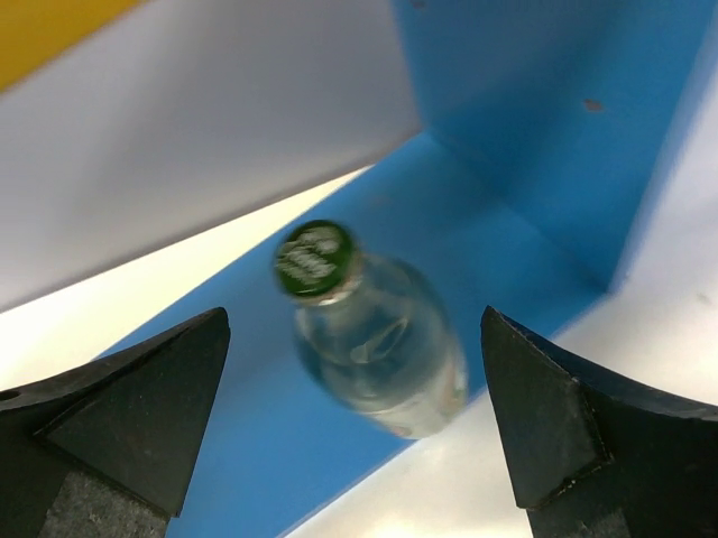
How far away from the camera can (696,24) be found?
13.0 centimetres

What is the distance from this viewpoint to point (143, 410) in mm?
95

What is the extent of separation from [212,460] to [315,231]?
222 millimetres

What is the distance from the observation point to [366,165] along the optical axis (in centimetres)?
37.4

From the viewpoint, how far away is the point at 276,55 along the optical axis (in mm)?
291

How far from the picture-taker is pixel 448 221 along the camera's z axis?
12.76 inches

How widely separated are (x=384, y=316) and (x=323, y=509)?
0.168m

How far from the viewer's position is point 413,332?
0.162 m

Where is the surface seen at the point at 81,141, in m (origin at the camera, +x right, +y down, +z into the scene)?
(-0.202, -0.088, 0.307)

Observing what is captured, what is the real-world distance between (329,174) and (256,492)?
0.249 metres

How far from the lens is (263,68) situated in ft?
0.974

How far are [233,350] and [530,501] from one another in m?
0.258

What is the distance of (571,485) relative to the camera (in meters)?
0.081

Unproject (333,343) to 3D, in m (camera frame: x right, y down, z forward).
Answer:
(-0.013, 0.028, 0.162)

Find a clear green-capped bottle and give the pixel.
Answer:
(376, 348)

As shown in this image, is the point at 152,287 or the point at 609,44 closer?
the point at 609,44

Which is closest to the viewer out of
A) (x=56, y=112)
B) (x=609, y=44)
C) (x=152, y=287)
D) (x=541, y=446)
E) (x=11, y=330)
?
(x=541, y=446)

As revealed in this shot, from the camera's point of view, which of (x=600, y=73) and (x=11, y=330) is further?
(x=11, y=330)
